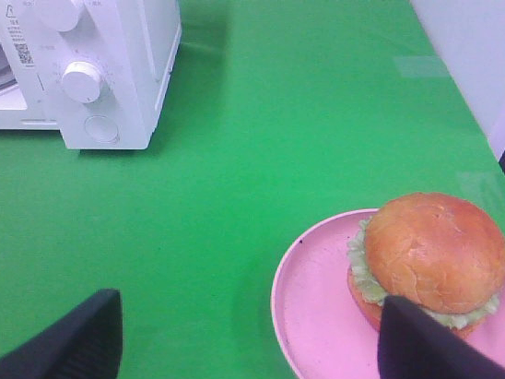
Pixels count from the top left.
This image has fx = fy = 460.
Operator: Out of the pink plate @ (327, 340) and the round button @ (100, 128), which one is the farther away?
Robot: round button
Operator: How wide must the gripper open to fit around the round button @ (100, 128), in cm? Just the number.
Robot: 3.3
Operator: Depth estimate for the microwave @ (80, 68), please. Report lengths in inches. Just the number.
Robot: 17.1
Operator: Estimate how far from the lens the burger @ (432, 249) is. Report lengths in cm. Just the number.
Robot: 31.9
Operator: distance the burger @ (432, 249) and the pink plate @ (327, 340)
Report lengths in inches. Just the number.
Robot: 4.5
